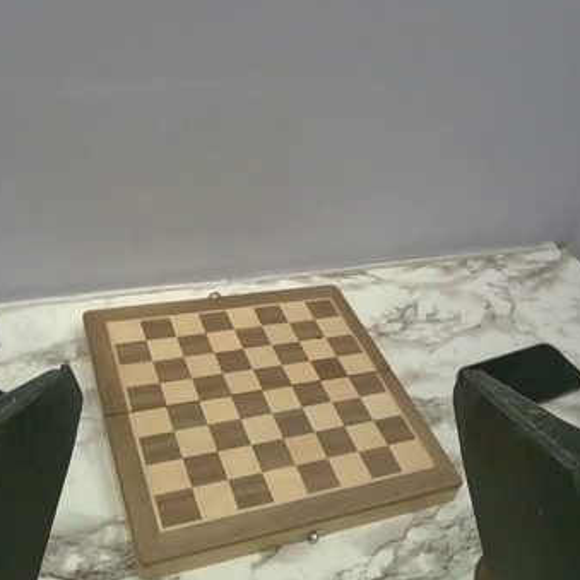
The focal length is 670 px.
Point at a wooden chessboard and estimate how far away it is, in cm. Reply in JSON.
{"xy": [264, 428], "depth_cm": 60.5}
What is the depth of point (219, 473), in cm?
56.0
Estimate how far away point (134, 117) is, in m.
0.637
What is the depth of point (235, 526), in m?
0.526
